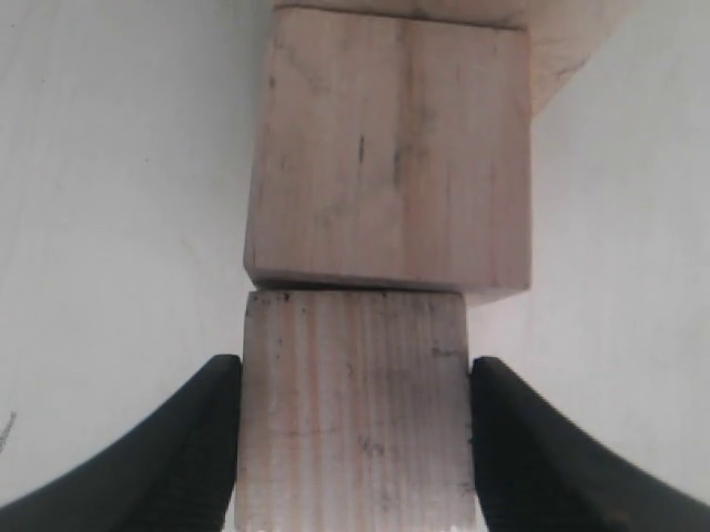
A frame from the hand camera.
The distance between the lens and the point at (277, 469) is 0.07 m.
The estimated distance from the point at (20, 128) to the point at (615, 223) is 0.19 m.
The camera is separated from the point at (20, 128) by 0.17 m.
